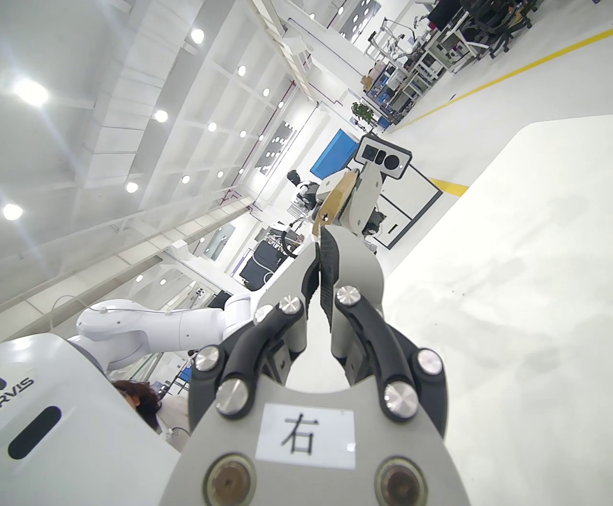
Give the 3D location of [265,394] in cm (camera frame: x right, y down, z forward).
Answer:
(-1.1, 3.9, 5.9)

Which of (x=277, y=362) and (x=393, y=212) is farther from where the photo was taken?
(x=393, y=212)

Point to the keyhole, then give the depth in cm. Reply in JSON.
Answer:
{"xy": [324, 217], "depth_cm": 16.6}

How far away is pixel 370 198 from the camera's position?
205 millimetres

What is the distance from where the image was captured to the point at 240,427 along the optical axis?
0.168 ft

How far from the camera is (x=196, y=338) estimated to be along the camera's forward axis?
0.515m

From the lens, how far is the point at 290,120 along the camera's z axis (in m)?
6.215

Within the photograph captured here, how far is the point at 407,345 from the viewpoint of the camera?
0.077 m

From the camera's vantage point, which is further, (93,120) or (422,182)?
(93,120)

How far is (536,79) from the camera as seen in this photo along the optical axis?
175.6 cm

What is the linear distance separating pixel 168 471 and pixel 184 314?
0.293 metres

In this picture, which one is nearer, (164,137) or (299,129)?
(164,137)

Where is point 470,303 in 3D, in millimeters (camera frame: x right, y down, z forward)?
(247, 91, 337)

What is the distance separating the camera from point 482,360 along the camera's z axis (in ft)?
0.891

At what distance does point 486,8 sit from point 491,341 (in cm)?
410.9

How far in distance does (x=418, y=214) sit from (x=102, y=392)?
2.400m

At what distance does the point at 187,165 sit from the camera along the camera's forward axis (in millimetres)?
4674

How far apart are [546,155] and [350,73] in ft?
19.222
